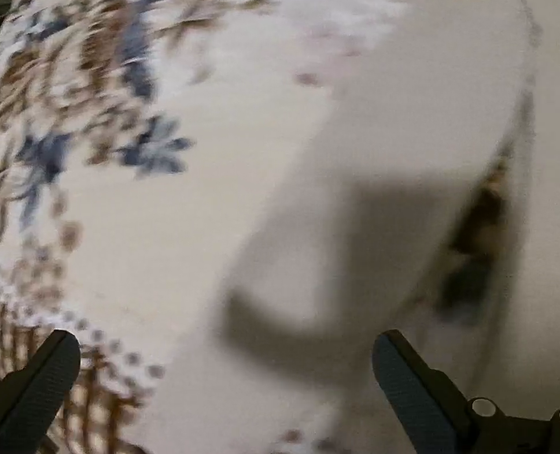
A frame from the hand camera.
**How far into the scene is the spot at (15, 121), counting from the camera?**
358 millimeters.

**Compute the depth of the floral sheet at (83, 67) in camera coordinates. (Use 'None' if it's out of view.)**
327 millimeters.

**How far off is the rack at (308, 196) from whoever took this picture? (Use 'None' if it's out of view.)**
None

